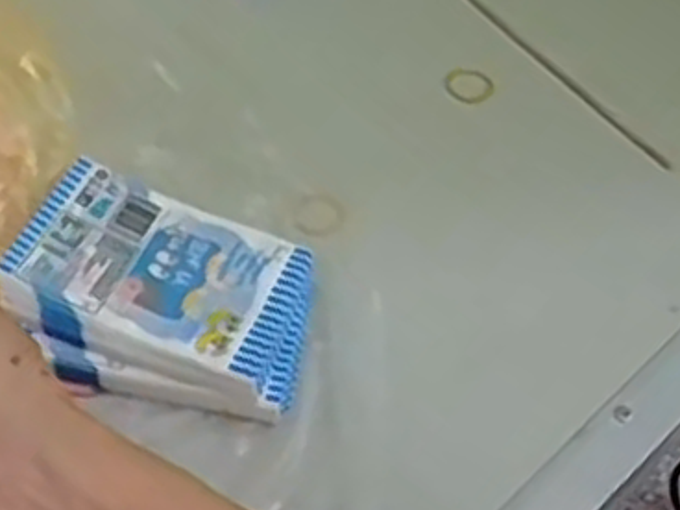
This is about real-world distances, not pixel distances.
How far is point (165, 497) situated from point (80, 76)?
0.715 ft

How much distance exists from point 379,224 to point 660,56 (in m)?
0.170

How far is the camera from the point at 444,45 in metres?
0.571

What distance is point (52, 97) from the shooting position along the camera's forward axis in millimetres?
495

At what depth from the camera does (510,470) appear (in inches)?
17.83

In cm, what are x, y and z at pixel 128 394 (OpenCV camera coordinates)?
(-8.0, 5.3, 44.4)

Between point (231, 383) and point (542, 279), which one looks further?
point (542, 279)

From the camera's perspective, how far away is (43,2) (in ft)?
1.579

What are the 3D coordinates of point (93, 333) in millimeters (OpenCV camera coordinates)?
(-93, 30, 443)

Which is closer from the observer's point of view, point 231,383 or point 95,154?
point 231,383

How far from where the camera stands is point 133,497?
1.111 ft

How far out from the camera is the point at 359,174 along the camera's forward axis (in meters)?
0.515

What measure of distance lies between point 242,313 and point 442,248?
99 millimetres

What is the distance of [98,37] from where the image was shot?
18.94 inches

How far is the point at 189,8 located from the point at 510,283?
8.21 inches

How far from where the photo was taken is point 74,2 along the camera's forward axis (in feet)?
1.560

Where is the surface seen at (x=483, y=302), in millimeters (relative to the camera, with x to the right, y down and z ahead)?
(59, 20, 489)

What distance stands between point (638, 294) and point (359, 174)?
0.421 feet

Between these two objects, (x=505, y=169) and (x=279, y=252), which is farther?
(x=505, y=169)

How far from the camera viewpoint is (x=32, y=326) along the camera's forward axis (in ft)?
1.458

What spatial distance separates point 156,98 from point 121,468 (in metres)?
0.195
